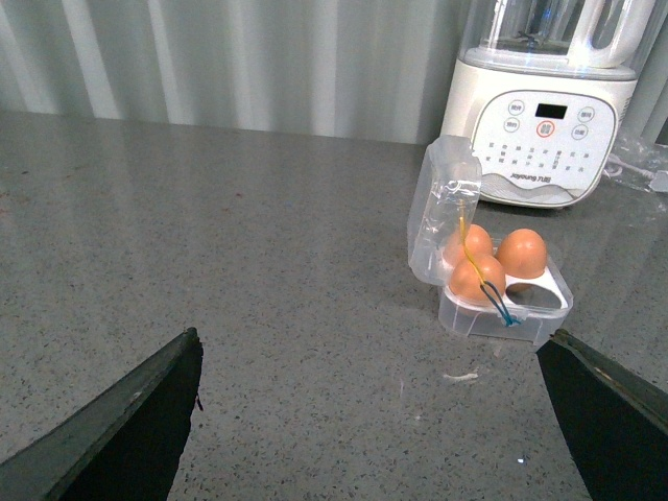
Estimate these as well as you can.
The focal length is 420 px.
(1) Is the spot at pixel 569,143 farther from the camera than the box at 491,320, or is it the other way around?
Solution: spot at pixel 569,143
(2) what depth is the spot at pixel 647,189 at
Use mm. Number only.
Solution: 638
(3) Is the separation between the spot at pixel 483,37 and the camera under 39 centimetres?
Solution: nope
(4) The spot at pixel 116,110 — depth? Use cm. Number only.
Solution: 79.6
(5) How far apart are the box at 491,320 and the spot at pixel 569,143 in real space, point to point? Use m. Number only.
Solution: 0.281
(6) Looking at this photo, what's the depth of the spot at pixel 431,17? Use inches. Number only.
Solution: 26.1
